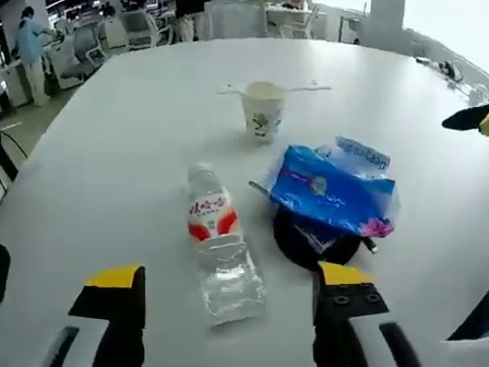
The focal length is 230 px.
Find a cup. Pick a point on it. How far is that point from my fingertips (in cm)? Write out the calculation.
Where the fingertips would meet: at (224, 255), depth ≈ 12.4 cm
Cup: at (263, 110), depth ≈ 32.3 cm
Ahead = object depth − fingertip depth = 32.3 − 12.4 = 19.9 cm
Right of the fingertips ≈ 5.2 cm
Down from the fingertips ≈ -13.0 cm
Straight-line distance = √(ahead² + right² + down²) = √(19.9² + 5.2² + (-13.0)²) = 24.3 cm
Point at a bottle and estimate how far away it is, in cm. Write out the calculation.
Position in the image: (216, 250)
Edge pixels: (195, 248), (244, 235)
Span in pixels = √((244 − 195)² + (248 − 235)²) = 51 px
True span ≈ 4.3 cm
Distance from the camera = focal length × true span / span in pixels = 230 × 4.3 / 51 = 19.4 cm
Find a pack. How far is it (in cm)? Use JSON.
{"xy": [331, 192], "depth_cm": 22.0}
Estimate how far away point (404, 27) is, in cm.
172.0
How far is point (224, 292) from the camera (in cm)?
17.3
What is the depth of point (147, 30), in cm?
226.8
